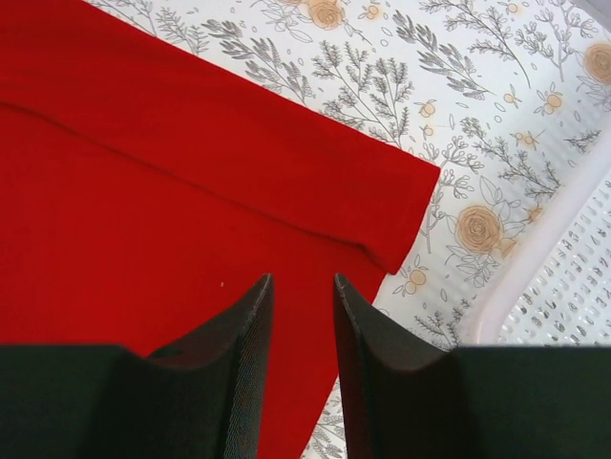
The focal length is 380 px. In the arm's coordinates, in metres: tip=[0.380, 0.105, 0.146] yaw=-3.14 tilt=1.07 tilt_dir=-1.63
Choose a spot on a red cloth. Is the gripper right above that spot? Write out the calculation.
Red cloth: at (164, 182)
Going straight down, the gripper lands at: (287, 293)
Gap right in the image: about -0.093 m
Gap up in the image: about 0.082 m
Image right, in the arm's axes = (cos(yaw), sin(yaw)) = (cos(-3.14), sin(-3.14)) = (-1.000, -0.002)
Image up, in the arm's axes = (-sin(yaw), cos(yaw)) = (0.002, -1.000)
Move = gap right * image right + gap up * image up = -0.093 * (-1.000, -0.002) + 0.082 * (0.002, -1.000) = (0.093, -0.082) m
Goal = tip + move = (0.380, 0.105) + (0.093, -0.082) = (0.473, 0.023) m
Distance to move = sqrt(0.093^2 + (-0.082)^2) = 0.124 m
Lined up (within 0.02 m)? 0.124 >= 0.02, so no
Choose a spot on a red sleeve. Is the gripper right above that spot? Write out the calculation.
Red sleeve: at (81, 69)
Going straight down, the gripper lands at: (287, 293)
Gap right in the image: about -0.162 m
Gap up in the image: about 0.170 m
Image right, in the arm's axes = (cos(yaw), sin(yaw)) = (cos(-3.14), sin(-3.14)) = (-1.000, -0.002)
Image up, in the arm's axes = (-sin(yaw), cos(yaw)) = (0.002, -1.000)
Move = gap right * image right + gap up * image up = -0.162 * (-1.000, -0.002) + 0.170 * (0.002, -1.000) = (0.162, -0.170) m
Goal = tip + move = (0.380, 0.105) + (0.162, -0.170) = (0.542, -0.065) m
Distance to move = sqrt(0.162^2 + (-0.170)^2) = 0.235 m
Lined up (within 0.02 m)? 0.235 >= 0.02, so no
